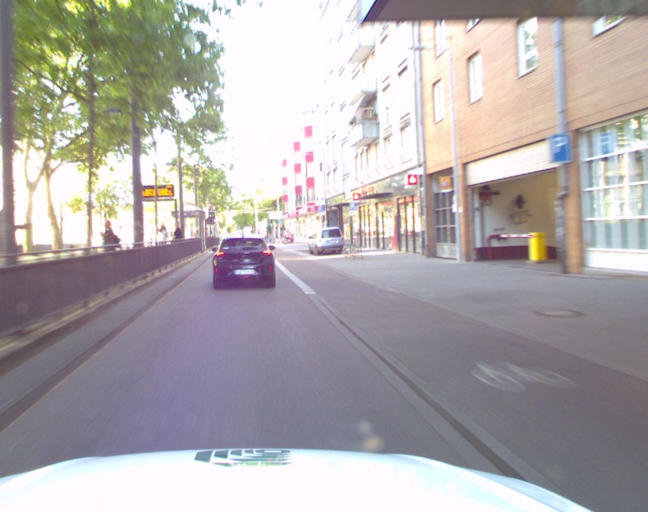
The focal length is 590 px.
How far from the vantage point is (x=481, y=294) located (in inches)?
518

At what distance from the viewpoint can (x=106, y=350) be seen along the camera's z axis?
25.0ft

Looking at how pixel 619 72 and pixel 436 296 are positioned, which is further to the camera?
pixel 619 72

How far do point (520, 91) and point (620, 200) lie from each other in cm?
548

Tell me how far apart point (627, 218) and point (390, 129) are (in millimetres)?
20100

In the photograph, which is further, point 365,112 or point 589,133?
point 365,112

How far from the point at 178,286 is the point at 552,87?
12163 mm

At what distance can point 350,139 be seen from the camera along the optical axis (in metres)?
40.0

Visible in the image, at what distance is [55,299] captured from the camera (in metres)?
7.45

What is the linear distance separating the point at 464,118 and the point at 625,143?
9164mm

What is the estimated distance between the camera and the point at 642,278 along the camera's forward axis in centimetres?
1487

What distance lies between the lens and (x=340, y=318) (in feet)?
34.3

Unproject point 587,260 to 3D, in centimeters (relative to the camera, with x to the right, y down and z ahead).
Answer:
(692, 7, 1710)

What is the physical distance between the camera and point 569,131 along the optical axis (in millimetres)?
17129

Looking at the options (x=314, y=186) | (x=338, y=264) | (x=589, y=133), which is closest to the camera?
(x=589, y=133)

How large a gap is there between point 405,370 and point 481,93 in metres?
18.1

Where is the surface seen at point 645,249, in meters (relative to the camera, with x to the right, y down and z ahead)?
(7.35, -0.21, 15.06)

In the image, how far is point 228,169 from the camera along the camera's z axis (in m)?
43.6

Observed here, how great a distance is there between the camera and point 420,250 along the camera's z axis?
97.2ft

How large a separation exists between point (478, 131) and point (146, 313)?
1592 centimetres

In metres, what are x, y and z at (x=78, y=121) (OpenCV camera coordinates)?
(-17.32, -9.32, 38.51)

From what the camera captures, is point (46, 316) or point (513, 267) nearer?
point (46, 316)

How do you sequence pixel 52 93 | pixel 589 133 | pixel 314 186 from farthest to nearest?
pixel 314 186 > pixel 589 133 > pixel 52 93
